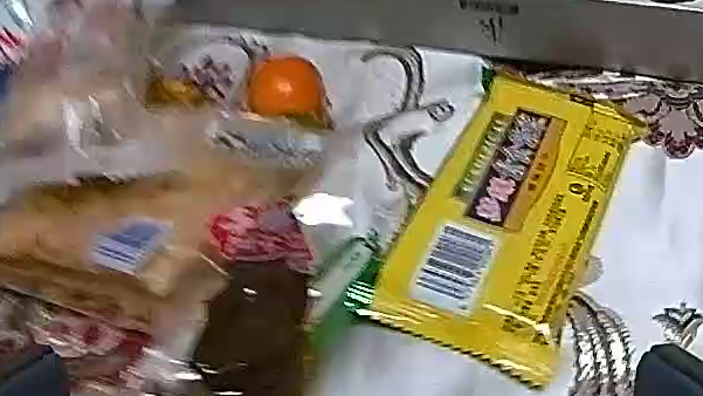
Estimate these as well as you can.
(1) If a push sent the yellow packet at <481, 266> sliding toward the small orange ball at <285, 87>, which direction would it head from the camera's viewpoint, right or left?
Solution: left
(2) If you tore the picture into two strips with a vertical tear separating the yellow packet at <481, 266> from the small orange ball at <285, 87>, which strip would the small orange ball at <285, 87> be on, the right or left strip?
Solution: left
